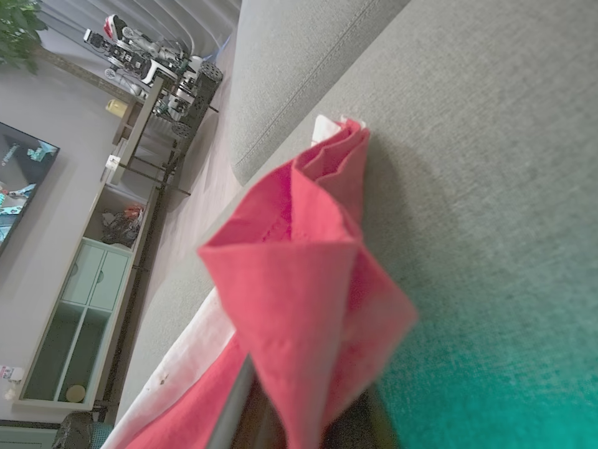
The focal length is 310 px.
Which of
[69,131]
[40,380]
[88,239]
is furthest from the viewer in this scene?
[69,131]

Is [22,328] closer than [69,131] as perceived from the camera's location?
Yes

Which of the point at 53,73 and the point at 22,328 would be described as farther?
the point at 53,73

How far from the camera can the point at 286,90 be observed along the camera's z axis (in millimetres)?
424

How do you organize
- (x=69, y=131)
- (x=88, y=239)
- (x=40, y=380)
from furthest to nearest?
(x=69, y=131)
(x=88, y=239)
(x=40, y=380)

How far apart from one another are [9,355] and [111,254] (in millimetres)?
805

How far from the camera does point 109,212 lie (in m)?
2.439

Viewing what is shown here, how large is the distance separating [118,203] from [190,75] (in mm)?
1238

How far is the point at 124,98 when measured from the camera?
9.227 ft

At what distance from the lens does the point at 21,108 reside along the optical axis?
2.486m

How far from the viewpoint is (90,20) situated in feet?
10.354

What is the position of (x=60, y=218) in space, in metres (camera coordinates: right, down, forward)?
(-1.774, -0.045, 2.284)

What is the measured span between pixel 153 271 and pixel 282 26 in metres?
2.124

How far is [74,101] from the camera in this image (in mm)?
2823

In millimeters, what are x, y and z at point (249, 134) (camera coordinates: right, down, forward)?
(-74, -135, 477)

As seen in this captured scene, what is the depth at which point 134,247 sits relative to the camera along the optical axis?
7.370 ft

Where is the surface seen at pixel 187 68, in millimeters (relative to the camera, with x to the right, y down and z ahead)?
(-942, -1313, 2696)

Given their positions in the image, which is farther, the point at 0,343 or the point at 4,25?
the point at 4,25

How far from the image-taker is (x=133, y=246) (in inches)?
89.05

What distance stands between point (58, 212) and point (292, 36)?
2.589 m

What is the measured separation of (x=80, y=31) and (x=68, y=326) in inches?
118.98

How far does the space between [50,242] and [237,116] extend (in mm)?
2360

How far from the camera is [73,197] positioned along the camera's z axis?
7.937 feet
